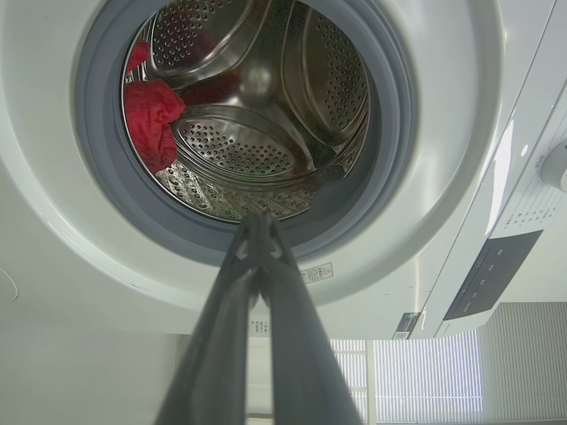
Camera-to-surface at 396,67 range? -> 26.5 cm
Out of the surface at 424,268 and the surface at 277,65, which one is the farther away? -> the surface at 277,65
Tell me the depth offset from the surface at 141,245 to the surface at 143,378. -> 74.4 cm
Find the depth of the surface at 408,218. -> 35.5 cm
